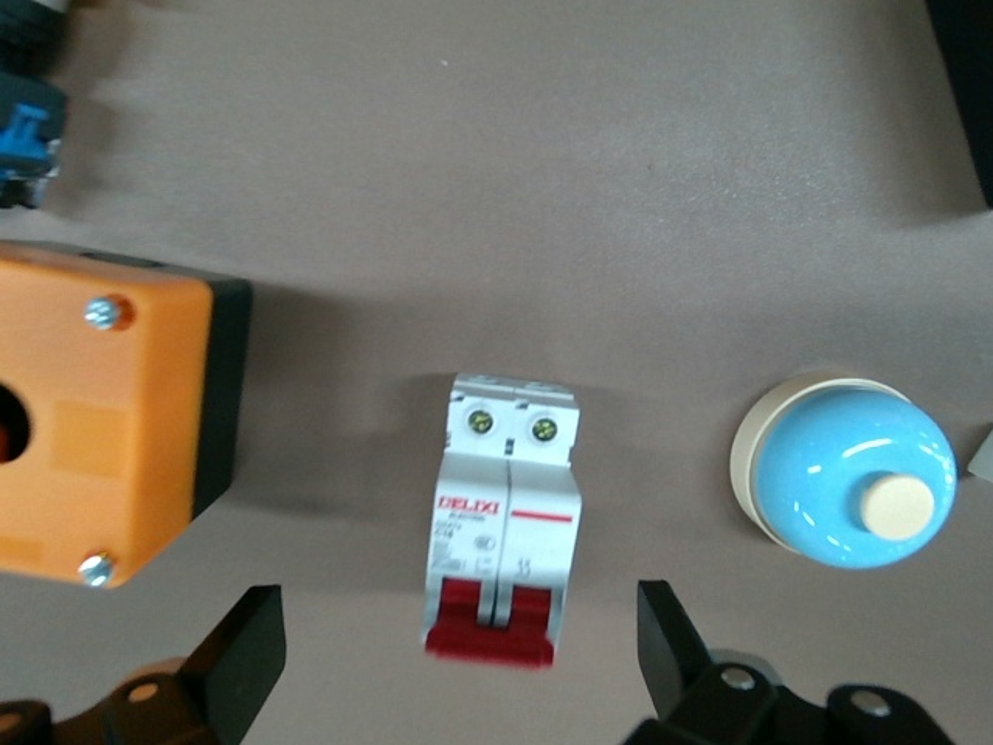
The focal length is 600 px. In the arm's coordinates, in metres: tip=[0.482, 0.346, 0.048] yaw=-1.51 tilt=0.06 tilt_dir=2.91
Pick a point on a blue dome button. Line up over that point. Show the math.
Blue dome button: at (844, 475)
Going straight down, the gripper lands at: (460, 593)
Gap right in the picture ≈ 0.111 m
Gap up in the picture ≈ 0.027 m
Picture right, in the arm's axes = (cos(yaw), sin(yaw)) = (cos(-1.51), sin(-1.51)) = (0.061, -0.998)
Picture up, in the arm's axes = (-sin(yaw), cos(yaw)) = (0.998, 0.061)
Move = gap right × picture right + gap up × picture up = 0.111 × (0.061, -0.998) + 0.027 × (0.998, 0.061) = (0.034, -0.109) m
Target = tip + move = (0.482, 0.346) + (0.034, -0.109) = (0.516, 0.237) m
Distance to move = √(0.034² + (-0.109)²) = 0.114 m
Lined up before the move (within 0.02 m)? 0.114 ≥ 0.02, so no
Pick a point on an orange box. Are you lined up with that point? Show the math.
Orange box: at (109, 412)
Going straight down, the gripper lands at: (460, 593)
Gap right in the picture ≈ -0.080 m
Gap up in the picture ≈ 0.056 m
Picture right, in the arm's axes = (cos(yaw), sin(yaw)) = (cos(-1.51), sin(-1.51)) = (0.061, -0.998)
Picture up, in the arm's axes = (-sin(yaw), cos(yaw)) = (0.998, 0.061)
Move = gap right × picture right + gap up × picture up = -0.080 × (0.061, -0.998) + 0.056 × (0.998, 0.061) = (0.051, 0.083) m
Target = tip + move = (0.482, 0.346) + (0.051, 0.083) = (0.533, 0.429) m
Distance to move = √(0.051² + 0.083²) = 0.097 m
Lined up (within 0.02 m)? 0.097 ≥ 0.02, so no
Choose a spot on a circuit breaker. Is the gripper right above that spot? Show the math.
Circuit breaker: at (506, 517)
Going straight down, the gripper lands at: (460, 593)
Gap right in the picture ≈ 0.013 m
Gap up in the picture ≈ 0.029 m
Picture right, in the arm's axes = (cos(yaw), sin(yaw)) = (cos(-1.51), sin(-1.51)) = (0.061, -0.998)
Picture up, in the arm's axes = (-sin(yaw), cos(yaw)) = (0.998, 0.061)
Move = gap right × picture right + gap up × picture up = 0.013 × (0.061, -0.998) + 0.029 × (0.998, 0.061) = (0.030, -0.011) m
Target = tip + move = (0.482, 0.346) + (0.030, -0.011) = (0.512, 0.335) m
Distance to move = √(0.030² + (-0.011)²) = 0.032 m
Lined up (within 0.02 m)? 0.032 ≥ 0.02, so no
